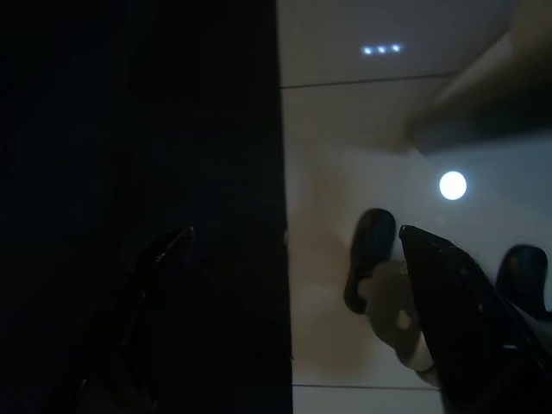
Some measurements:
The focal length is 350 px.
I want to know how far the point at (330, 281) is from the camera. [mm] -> 626 millimetres
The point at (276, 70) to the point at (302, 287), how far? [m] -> 0.391 metres
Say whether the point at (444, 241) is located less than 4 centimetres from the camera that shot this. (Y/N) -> N
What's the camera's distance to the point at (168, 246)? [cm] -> 9.2 centimetres
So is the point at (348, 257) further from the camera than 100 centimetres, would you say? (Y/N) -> N
